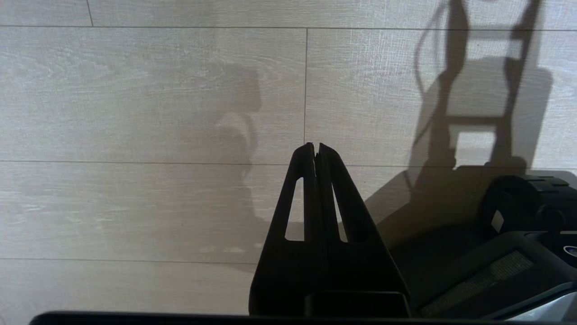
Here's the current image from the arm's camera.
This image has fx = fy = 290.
Can you tell how far the surface at (516, 68) is from the camera?
I'd estimate 0.402 m.
Depth estimate for the surface at (29, 300), please.
0.590 m.
Under 0.2 m from the camera, the surface at (236, 134)?
No.
So how far away from us is the surface at (46, 67) in this picture?
Maybe 0.414 m.
